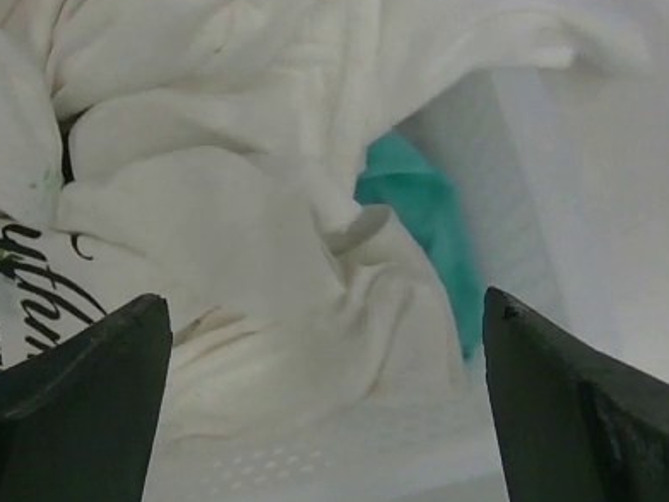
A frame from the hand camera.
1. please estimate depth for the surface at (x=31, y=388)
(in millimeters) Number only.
89
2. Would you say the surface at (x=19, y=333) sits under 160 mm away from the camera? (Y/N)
N
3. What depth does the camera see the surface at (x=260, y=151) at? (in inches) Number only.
11.3
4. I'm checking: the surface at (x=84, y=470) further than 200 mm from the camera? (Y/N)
N
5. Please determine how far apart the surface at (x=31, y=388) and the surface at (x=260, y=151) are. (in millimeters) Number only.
207
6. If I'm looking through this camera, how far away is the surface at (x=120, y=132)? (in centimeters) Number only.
28.0
